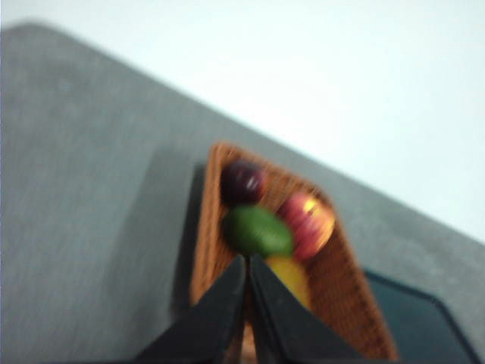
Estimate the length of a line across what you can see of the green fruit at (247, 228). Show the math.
Actual size ≈ 7.6 cm
Opposite edges: (223, 225), (292, 235)
Apparent size = √((292 - 223)² + (235 - 225)²) = 70 px
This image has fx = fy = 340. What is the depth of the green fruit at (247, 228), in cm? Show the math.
Depth = focal length · actual size / apparent size = 340 · 7.6 / 70 = 36.9 cm
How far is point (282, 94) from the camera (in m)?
0.734
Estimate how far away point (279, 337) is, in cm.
7.3
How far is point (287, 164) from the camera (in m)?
0.709
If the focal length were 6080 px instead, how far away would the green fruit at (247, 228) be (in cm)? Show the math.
Depth = focal length · actual size / apparent size = 6080 · 7.6 / 70 = 660.1 cm
